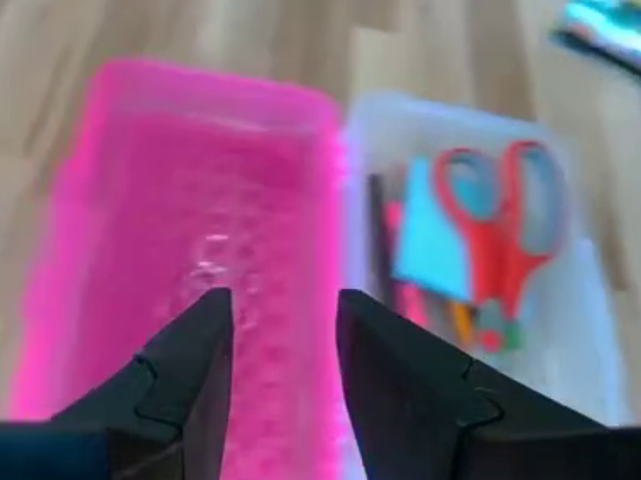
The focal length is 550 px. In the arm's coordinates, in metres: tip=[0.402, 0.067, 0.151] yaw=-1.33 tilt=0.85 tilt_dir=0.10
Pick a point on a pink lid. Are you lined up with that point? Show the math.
Pink lid: at (191, 234)
Going straight down, the gripper lands at: (214, 428)
Error right in the picture ~ -0.016 m
Error up in the picture ~ 0.095 m
Picture right, in the arm's axes = (cos(yaw), sin(yaw)) = (cos(-1.33), sin(-1.33)) = (0.238, -0.971)
Picture up, in the arm's axes = (-sin(yaw), cos(yaw)) = (0.971, 0.238)
Move = error right * picture right + error up * picture up = -0.016 * (0.238, -0.971) + 0.095 * (0.971, 0.238) = (0.088, 0.038) m
Target = tip + move = (0.402, 0.067) + (0.088, 0.038) = (0.490, 0.105) m
Length of the move = sqrt(0.088**2 + 0.038**2) = 0.096 m
Lined up (within 0.02 m)? 0.096 >= 0.02, so no
